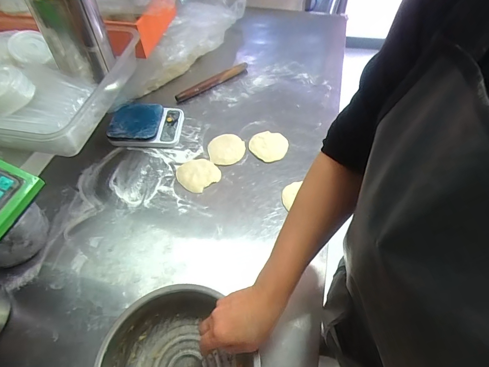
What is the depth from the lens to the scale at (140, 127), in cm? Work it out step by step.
Opposite edges: (108, 124), (182, 126)
Real span parallel to the image plane ~ 19.4 cm
Span in pixels = sqrt((182 - 108)**2 + (126 - 124)**2) = 74 px
Focal length ~ 320 px
Distance = focal length * real span / span in pixels = 320 * 19.4 / 74 = 83.9 cm
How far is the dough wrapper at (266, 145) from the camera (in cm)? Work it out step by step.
Opposite edges: (248, 146), (288, 146)
Real span parallel to the image plane ~ 10.3 cm
Span in pixels = 288 - 248 = 40 px
Distance = focal length * real span / span in pixels = 320 * 10.3 / 40 = 82.4 cm
